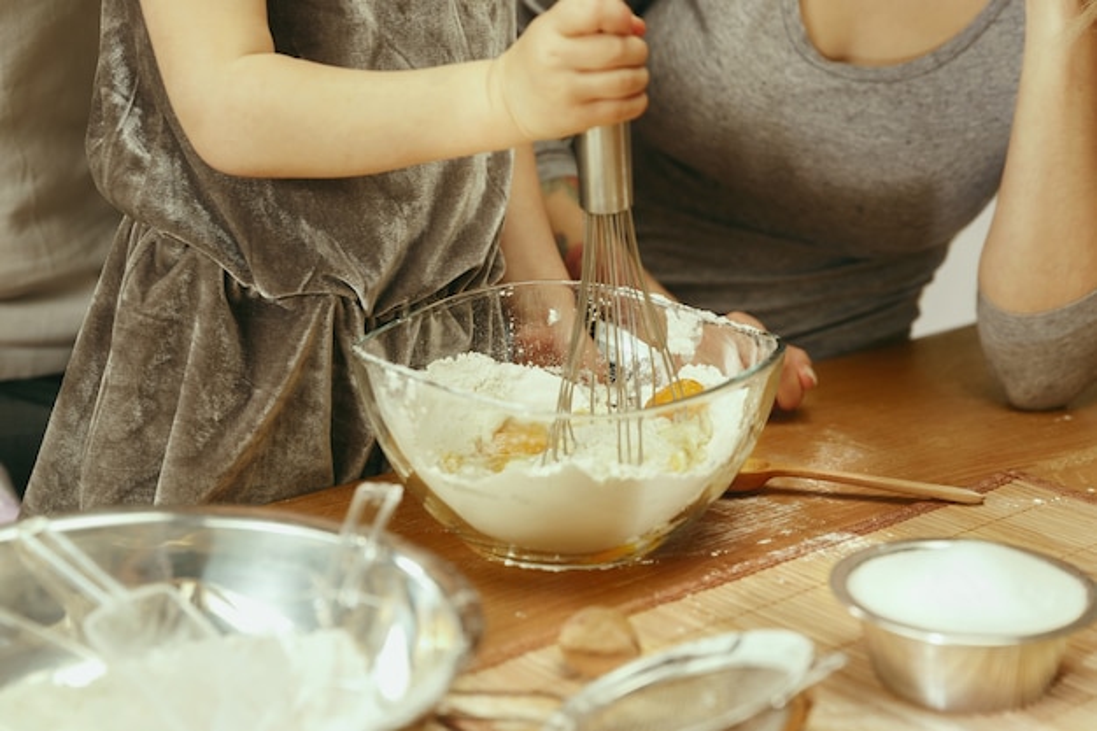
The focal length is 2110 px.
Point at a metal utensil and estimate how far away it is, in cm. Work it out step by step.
Position in the image: (612, 304)
Endpoints: (608, 128), (622, 461)
Apparent size = √((622 - 608)² + (461 - 128)²) = 333 px
Actual size ≈ 19.4 cm
Distance from the camera = focal length · actual size / apparent size = 2110 · 19.4 / 333 = 122.9 cm
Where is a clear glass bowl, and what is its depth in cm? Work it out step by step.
Position in the image: (509, 423)
Endpoints: (365, 405), (754, 440)
Apparent size = √((754 - 365)² + (440 - 405)²) = 391 px
Actual size ≈ 21.5 cm
Distance from the camera = focal length · actual size / apparent size = 2110 · 21.5 / 391 = 116.0 cm
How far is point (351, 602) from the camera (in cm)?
101.8
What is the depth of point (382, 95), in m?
1.169
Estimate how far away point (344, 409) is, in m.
1.340
